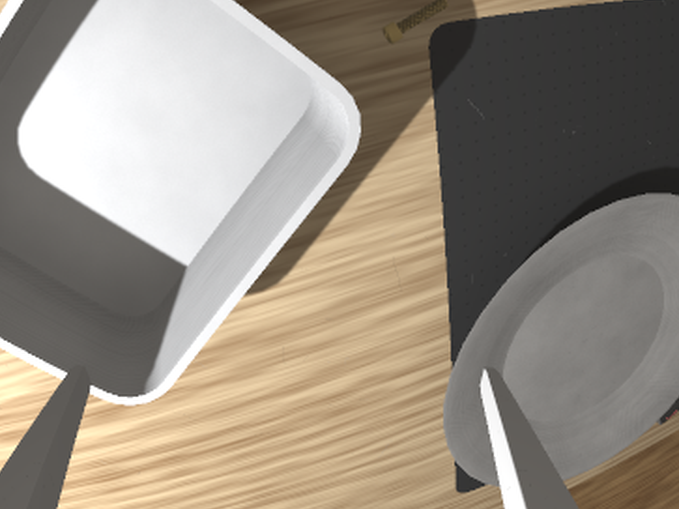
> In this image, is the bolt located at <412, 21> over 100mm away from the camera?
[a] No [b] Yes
[b]
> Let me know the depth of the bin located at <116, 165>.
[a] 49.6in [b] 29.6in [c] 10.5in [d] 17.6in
[c]
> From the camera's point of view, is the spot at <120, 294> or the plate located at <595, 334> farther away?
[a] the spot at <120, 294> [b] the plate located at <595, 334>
[b]
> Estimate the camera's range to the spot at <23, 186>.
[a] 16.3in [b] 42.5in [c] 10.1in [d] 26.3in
[c]
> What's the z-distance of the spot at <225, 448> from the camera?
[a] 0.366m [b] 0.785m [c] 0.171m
[a]
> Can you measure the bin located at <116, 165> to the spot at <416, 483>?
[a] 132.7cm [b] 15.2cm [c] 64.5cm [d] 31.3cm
[d]
